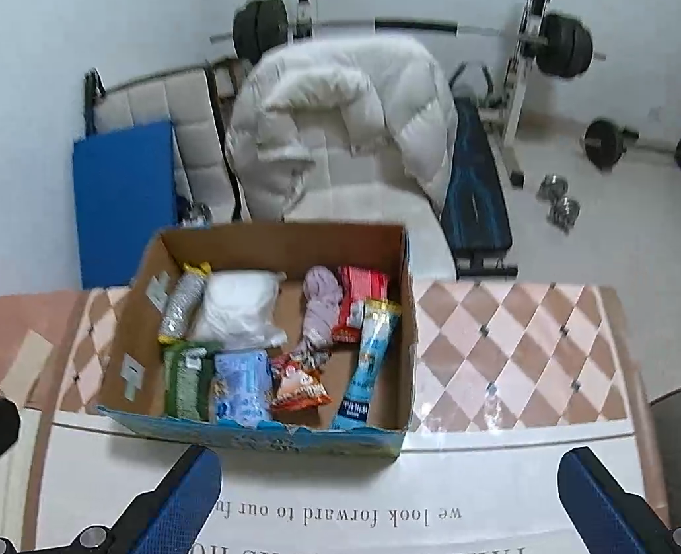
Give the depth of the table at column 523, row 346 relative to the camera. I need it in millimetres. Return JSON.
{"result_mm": 448}
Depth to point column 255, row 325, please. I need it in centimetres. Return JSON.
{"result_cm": 45.8}
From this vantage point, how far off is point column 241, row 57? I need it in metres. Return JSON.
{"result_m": 1.431}
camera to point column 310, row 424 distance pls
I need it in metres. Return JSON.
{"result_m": 0.412}
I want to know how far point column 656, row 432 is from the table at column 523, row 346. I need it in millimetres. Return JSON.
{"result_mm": 216}
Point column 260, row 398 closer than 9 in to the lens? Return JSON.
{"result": false}
